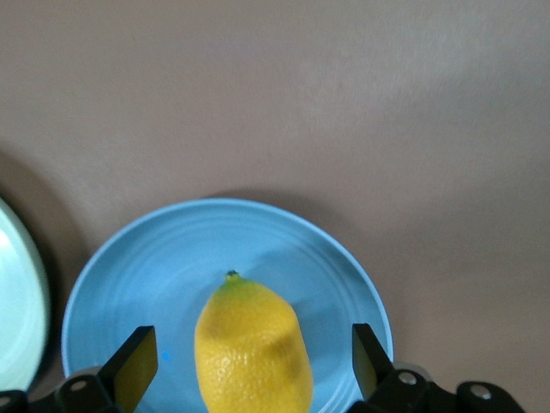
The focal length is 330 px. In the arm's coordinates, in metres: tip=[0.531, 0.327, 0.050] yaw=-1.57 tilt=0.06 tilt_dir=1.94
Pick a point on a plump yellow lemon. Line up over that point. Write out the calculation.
Plump yellow lemon: pixel (251, 356)
Spot straight below the gripper: (255, 329)
Offset right in the picture ≈ 0.000 m
Offset up in the picture ≈ -0.007 m
Picture right, in the arm's axes = (cos(yaw), sin(yaw)) = (cos(-1.57), sin(-1.57)) = (0.001, -1.000)
Picture up, in the arm's axes = (-sin(yaw), cos(yaw)) = (1.000, 0.001)
Move = offset right × picture right + offset up × picture up = 0.000 × (0.001, -1.000) + (-0.007) × (1.000, 0.001) = (-0.007, 0.000) m
Goal = tip + move = (0.531, 0.327) + (-0.007, 0.000) = (0.524, 0.327) m
Distance to move = √((-0.007)² + 0.000²) = 0.007 m
Lined up before moving (within 0.02 m)? 0.007 < 0.02, so yes
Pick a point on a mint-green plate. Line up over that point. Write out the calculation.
Mint-green plate: pixel (23, 284)
Spot straight below the gripper: (255, 329)
Offset right in the picture ≈ -0.151 m
Offset up in the picture ≈ 0.008 m
Picture right, in the arm's axes = (cos(yaw), sin(yaw)) = (cos(-1.57), sin(-1.57)) = (0.001, -1.000)
Picture up, in the arm's axes = (-sin(yaw), cos(yaw)) = (1.000, 0.001)
Move = offset right × picture right + offset up × picture up = -0.151 × (0.001, -1.000) + 0.008 × (1.000, 0.001) = (0.008, 0.151) m
Goal = tip + move = (0.531, 0.327) + (0.008, 0.151) = (0.539, 0.478) m
Distance to move = √(0.008² + 0.151²) = 0.151 m
Lined up before moving (within 0.02 m)? 0.151 ≥ 0.02, so no
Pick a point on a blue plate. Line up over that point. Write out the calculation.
Blue plate: pixel (155, 274)
Spot straight below the gripper: (255, 329)
Offset right in the picture ≈ -0.064 m
Offset up in the picture ≈ 0.015 m
Picture right, in the arm's axes = (cos(yaw), sin(yaw)) = (cos(-1.57), sin(-1.57)) = (0.001, -1.000)
Picture up, in the arm's axes = (-sin(yaw), cos(yaw)) = (1.000, 0.001)
Move = offset right × picture right + offset up × picture up = -0.064 × (0.001, -1.000) + 0.015 × (1.000, 0.001) = (0.015, 0.064) m
Goal = tip + move = (0.531, 0.327) + (0.015, 0.064) = (0.546, 0.391) m
Distance to move = √(0.015² + 0.064²) = 0.066 m
Lined up before moving (within 0.02 m)? 0.066 ≥ 0.02, so no
